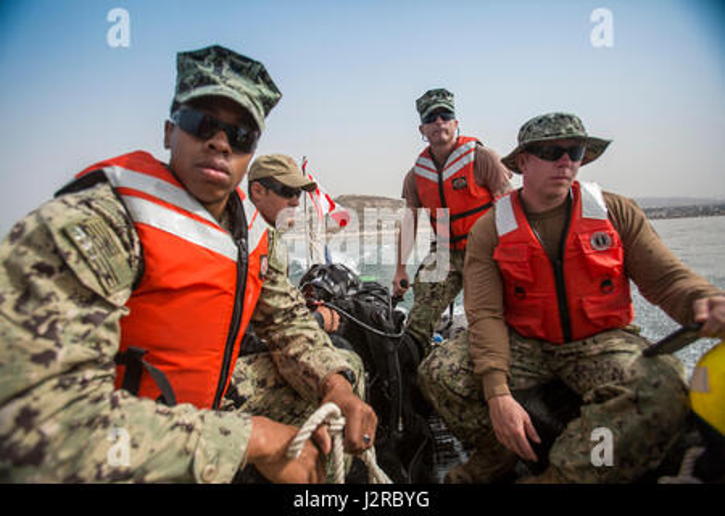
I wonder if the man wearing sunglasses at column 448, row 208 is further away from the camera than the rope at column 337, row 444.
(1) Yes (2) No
(1) Yes
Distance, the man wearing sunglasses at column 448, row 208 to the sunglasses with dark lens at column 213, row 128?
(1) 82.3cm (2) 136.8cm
(2) 136.8cm
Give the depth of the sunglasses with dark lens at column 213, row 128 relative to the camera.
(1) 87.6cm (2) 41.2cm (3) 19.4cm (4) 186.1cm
(1) 87.6cm
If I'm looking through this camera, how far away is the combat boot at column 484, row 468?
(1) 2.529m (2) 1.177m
(2) 1.177m
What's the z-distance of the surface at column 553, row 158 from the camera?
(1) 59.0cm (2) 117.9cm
(2) 117.9cm
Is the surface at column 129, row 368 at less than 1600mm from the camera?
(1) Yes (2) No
(1) Yes
